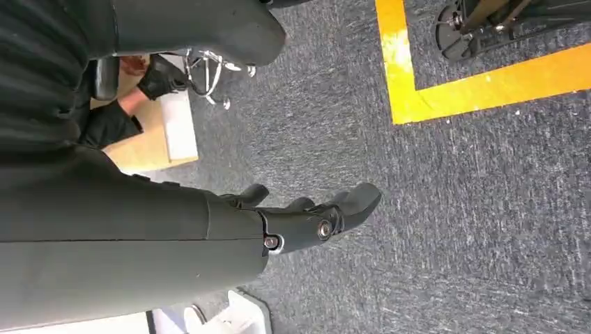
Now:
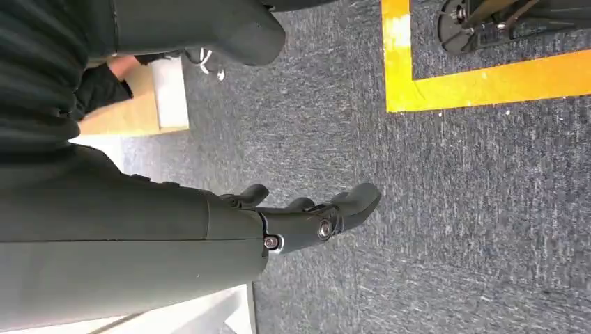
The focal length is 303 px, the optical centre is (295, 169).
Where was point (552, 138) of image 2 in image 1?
[568, 135]
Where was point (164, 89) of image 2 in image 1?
[173, 123]
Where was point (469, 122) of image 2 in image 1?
[478, 126]
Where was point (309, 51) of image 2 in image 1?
[311, 73]
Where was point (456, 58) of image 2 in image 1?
[457, 65]
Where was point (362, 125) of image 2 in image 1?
[369, 140]
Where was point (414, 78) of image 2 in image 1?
[417, 89]
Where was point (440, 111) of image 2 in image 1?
[448, 118]
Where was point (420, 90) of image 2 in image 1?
[425, 100]
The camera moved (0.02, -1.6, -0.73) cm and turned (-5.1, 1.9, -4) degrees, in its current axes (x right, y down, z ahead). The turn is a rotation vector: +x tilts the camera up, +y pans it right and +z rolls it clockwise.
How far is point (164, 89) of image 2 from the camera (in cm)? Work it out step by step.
In image 1: (173, 123)
Lens distortion: small
With the camera's turn undone = (173, 123) rotated by (5.1, -1.9, 4) degrees = (163, 85)
Parallax in y = 85 - 89 = -4 px, too small to triangulate
Depth: about 131.4 cm
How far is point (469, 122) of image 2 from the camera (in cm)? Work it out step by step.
In image 1: (478, 126)
Lens distortion: small
With the camera's turn undone = (478, 126) rotated by (5.1, -1.9, 4) degrees = (471, 112)
Parallax in y = 112 - 122 = -10 px
Pixels from centre = 112 - 169 = -57 px
Depth = (focal length * move down - pixels from centre * move ahead) / parallax = (303 * (-1.6) - (-57) * (-0.73)) / (-10) = (-484.8 - 41.61) / (-10) = -526.41 / (-10) = 52.6 cm
